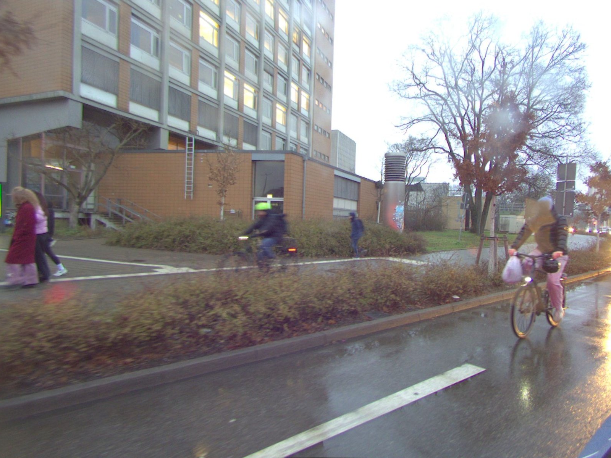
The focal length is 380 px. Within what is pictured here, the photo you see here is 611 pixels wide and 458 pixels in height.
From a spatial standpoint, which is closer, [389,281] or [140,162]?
[389,281]

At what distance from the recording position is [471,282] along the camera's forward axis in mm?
7836

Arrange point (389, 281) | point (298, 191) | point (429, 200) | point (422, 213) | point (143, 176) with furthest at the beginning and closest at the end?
point (429, 200) → point (422, 213) → point (143, 176) → point (298, 191) → point (389, 281)

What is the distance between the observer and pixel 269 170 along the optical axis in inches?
969

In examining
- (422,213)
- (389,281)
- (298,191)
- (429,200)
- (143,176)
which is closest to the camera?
(389,281)

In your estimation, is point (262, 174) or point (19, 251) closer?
point (19, 251)

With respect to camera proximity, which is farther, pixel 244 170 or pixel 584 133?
pixel 584 133

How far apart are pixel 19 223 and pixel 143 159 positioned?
753 inches

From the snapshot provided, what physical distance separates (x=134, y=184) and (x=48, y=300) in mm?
18918

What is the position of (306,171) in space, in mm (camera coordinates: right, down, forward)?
(87, -3427, 23340)

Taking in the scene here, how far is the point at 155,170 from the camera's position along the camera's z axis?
80.3 feet

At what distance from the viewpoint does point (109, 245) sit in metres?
16.0

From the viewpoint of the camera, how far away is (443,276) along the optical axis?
710cm

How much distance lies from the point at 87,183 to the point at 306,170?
12530mm

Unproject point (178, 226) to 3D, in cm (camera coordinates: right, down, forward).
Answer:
(-492, -9, 1489)

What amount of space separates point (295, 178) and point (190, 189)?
21.8ft

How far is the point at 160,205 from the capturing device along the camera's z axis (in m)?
24.4

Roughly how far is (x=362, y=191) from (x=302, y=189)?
11.2 metres

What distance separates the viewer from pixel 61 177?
2071 cm

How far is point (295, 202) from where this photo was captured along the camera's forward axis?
22.2m

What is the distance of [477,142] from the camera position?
925 cm

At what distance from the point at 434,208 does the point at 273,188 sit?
23397 millimetres

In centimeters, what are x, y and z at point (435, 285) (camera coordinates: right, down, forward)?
(238, 99, 684)
